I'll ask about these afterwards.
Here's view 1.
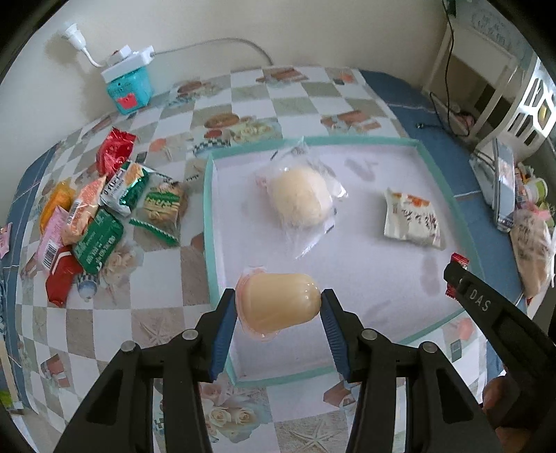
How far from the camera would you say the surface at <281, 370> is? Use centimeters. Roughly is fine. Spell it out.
sixteen centimetres
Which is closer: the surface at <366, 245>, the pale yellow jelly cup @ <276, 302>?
the pale yellow jelly cup @ <276, 302>
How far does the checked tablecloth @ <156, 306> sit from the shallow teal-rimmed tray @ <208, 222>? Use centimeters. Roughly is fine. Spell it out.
ten centimetres
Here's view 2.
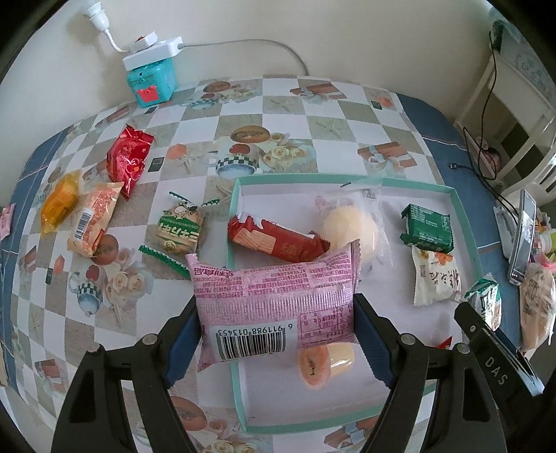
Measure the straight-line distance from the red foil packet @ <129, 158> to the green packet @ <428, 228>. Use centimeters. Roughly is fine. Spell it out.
thirty-six centimetres
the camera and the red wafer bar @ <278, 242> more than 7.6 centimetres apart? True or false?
true
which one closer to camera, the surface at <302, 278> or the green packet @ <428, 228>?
the surface at <302, 278>
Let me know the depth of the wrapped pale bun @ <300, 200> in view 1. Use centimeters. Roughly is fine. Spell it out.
eighteen centimetres
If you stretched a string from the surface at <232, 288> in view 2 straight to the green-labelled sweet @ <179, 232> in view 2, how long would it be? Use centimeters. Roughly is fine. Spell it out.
twelve centimetres
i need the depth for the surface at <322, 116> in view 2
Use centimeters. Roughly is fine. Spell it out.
twenty-nine centimetres
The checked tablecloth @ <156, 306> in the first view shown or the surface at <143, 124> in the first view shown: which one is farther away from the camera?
the surface at <143, 124> in the first view shown
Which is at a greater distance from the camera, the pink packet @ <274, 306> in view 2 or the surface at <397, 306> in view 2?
the surface at <397, 306> in view 2
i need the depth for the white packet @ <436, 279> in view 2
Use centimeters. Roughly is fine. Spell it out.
eighteen centimetres
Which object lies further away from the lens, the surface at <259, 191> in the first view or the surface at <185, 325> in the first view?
the surface at <259, 191> in the first view
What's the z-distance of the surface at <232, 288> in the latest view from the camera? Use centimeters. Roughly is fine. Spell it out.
nine centimetres
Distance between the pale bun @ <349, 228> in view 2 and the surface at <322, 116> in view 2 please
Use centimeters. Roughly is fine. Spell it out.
twenty-two centimetres
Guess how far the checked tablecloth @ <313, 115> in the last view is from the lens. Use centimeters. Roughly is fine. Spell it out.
twenty-nine centimetres
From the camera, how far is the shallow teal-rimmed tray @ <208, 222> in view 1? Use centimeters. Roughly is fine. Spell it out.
eighteen centimetres
